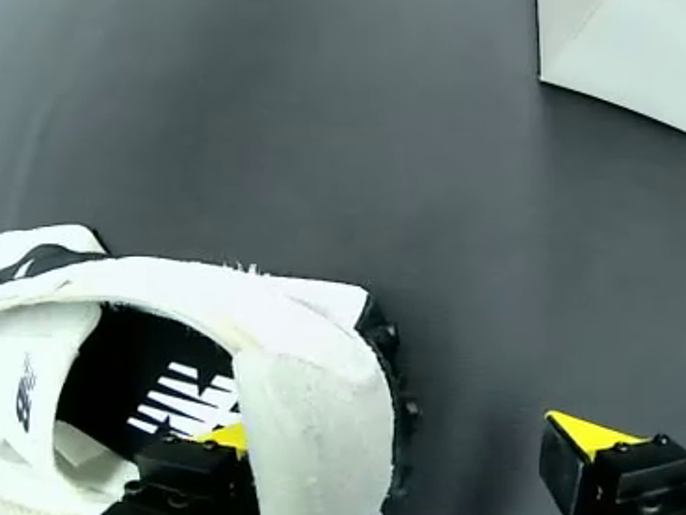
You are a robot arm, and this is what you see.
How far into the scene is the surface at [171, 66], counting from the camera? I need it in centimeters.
approx. 19.1 cm

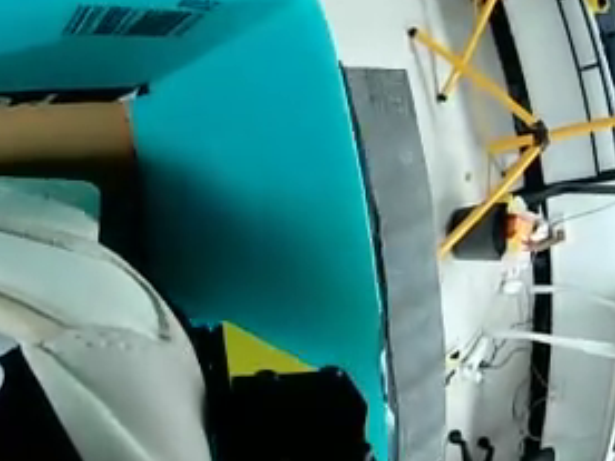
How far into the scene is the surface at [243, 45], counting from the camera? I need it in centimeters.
approx. 15.2 cm

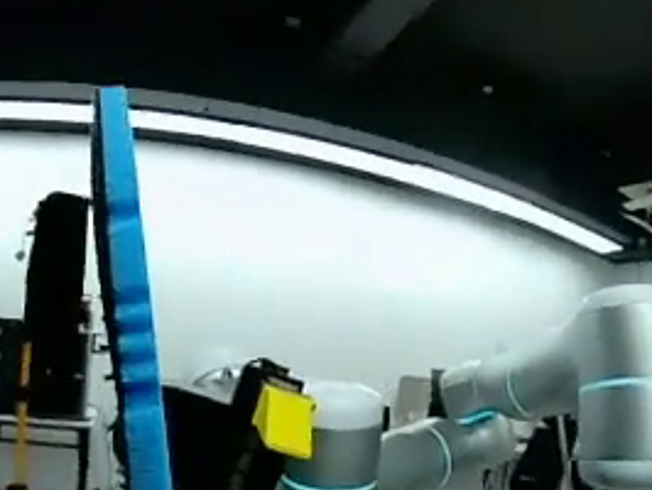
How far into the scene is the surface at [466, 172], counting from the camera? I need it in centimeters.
approx. 365.8 cm

